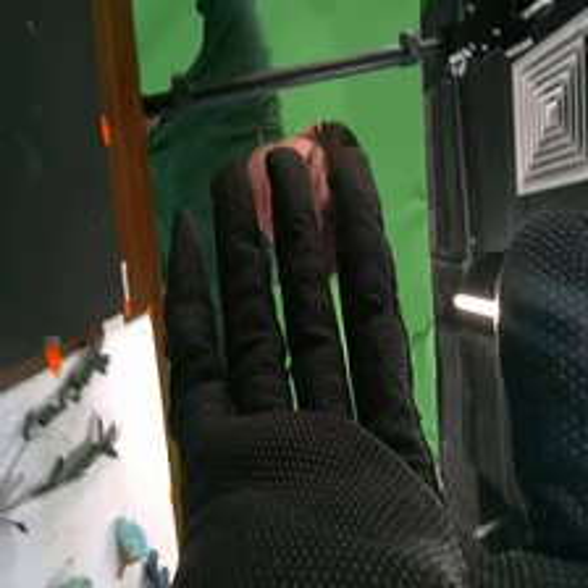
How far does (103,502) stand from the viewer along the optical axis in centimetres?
27.3

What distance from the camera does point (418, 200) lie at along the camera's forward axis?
157.3 centimetres

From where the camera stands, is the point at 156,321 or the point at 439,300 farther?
the point at 439,300

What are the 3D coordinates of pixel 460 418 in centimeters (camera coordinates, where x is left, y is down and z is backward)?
(-177.0, 77.0, -318.5)

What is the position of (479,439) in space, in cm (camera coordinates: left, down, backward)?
(-182.6, 83.2, -294.9)

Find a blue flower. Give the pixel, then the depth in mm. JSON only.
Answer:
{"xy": [129, 542], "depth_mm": 284}

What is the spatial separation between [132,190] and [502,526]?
3.687 meters

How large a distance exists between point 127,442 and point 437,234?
3380 mm

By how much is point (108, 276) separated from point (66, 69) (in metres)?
0.117

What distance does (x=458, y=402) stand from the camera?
10.511 feet

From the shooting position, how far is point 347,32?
1.396 meters

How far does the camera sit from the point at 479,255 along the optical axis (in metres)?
2.688

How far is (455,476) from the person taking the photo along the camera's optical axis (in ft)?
11.548

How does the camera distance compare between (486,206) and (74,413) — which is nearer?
(74,413)

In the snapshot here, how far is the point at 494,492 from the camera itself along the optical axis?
9.697ft

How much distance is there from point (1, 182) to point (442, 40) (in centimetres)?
61.0

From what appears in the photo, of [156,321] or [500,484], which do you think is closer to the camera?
[156,321]

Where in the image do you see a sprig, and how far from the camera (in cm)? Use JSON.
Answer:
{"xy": [82, 460], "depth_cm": 24.1}

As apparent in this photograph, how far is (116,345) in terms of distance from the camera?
322 mm
